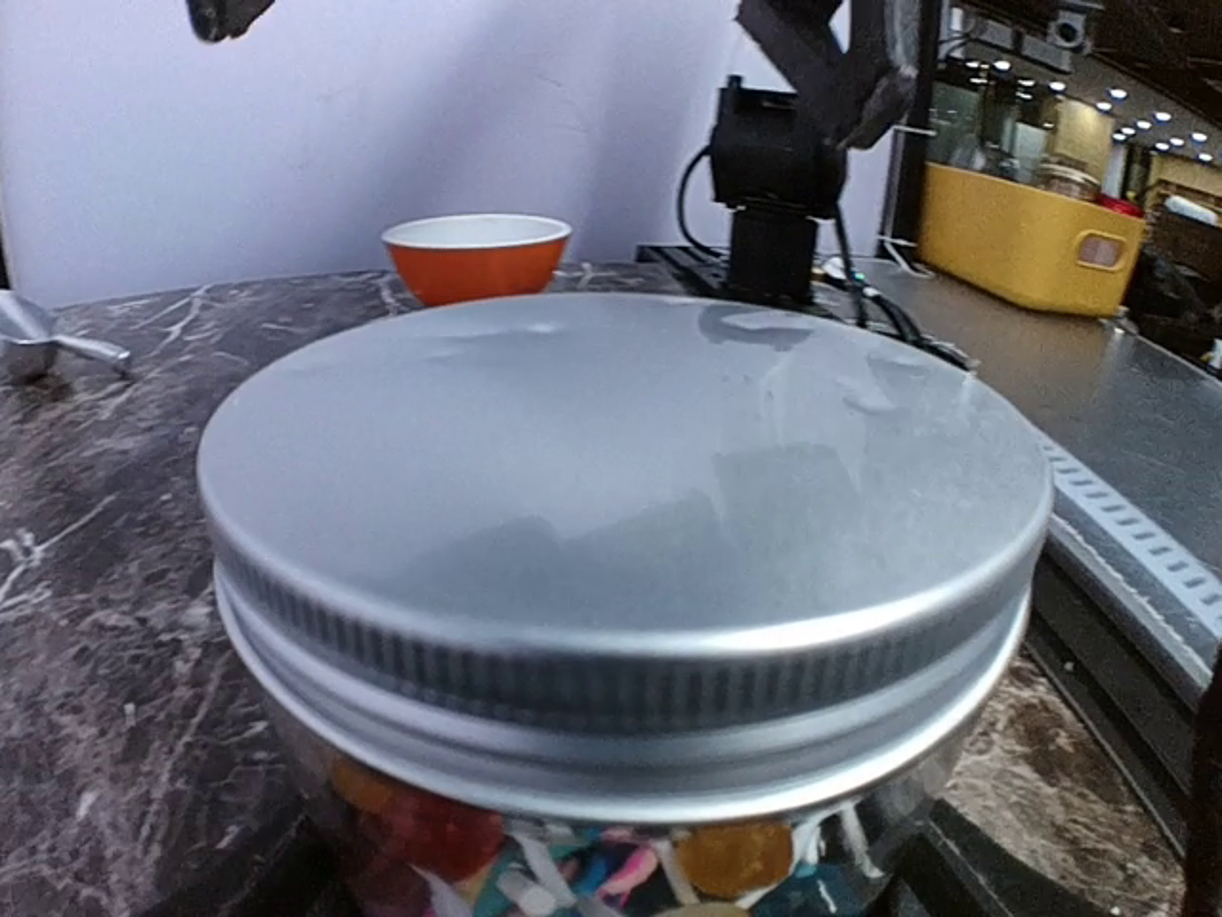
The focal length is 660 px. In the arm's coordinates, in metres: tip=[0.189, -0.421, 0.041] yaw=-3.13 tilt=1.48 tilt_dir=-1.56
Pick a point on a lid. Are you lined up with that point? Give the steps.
Lid: pixel (569, 554)
Where the gripper would land if lowered straight down: (610, 809)
Offset right in the image: about -0.006 m
Offset up in the image: about -0.021 m (measured in the arm's xy plane; from this camera angle, the point appears above the landing spot)
Image right, in the arm's axes = (cos(yaw), sin(yaw)) = (cos(-3.13), sin(-3.13)) = (-1.000, -0.012)
Image up, in the arm's axes = (-sin(yaw), cos(yaw)) = (0.012, -1.000)
Move = offset right * image right + offset up * image up = -0.006 * (-1.000, -0.012) + (-0.021) * (0.012, -1.000) = (0.006, 0.021) m
Goal = tip + move = (0.189, -0.421) + (0.006, 0.021) = (0.195, -0.400) m
Length of the move = sqrt(0.006^2 + 0.021^2) = 0.022 m
Lined up (within 0.02 m)? 0.022 >= 0.02, so no
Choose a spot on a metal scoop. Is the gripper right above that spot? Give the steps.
Metal scoop: pixel (31, 344)
Where the gripper would land if lowered straight down: (610, 809)
Offset right in the image: about -0.357 m
Offset up in the image: about 0.242 m
Image right, in the arm's axes = (cos(yaw), sin(yaw)) = (cos(-3.13), sin(-3.13)) = (-1.000, -0.012)
Image up, in the arm's axes = (-sin(yaw), cos(yaw)) = (0.012, -1.000)
Move = offset right * image right + offset up * image up = -0.357 * (-1.000, -0.012) + 0.242 * (0.012, -1.000) = (0.360, -0.238) m
Goal = tip + move = (0.189, -0.421) + (0.360, -0.238) = (0.549, -0.659) m
Length of the move = sqrt(0.360^2 + (-0.238)^2) = 0.432 m
Lined up (within 0.02 m)? 0.432 >= 0.02, so no
